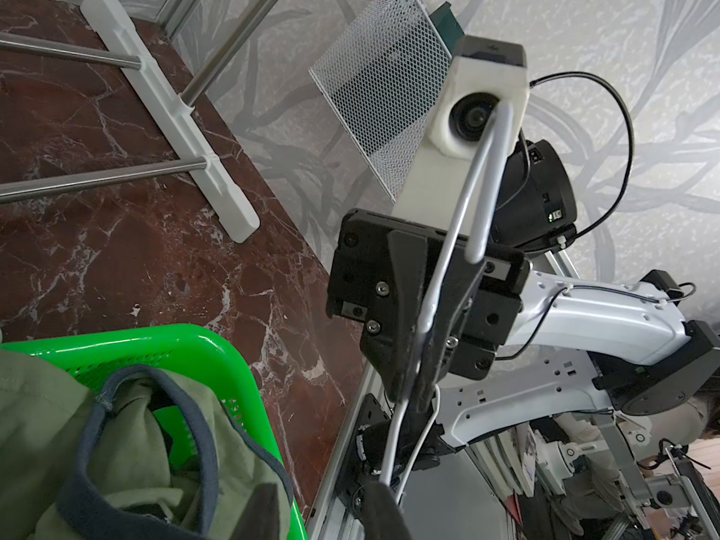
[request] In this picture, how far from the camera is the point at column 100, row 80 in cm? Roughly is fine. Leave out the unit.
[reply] 49
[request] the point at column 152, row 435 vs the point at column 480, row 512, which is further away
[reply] point at column 480, row 512
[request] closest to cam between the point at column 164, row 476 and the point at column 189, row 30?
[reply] point at column 164, row 476
